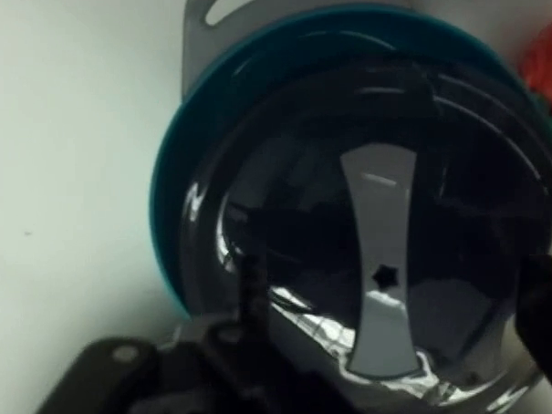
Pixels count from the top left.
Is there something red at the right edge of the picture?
Yes, near the upper right corner.
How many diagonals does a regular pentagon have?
Five diagonals
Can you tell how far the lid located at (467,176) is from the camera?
about 17.1 centimetres
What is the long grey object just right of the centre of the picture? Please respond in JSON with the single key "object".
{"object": "lid handle"}
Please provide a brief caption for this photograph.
Covered cookware on a white surface
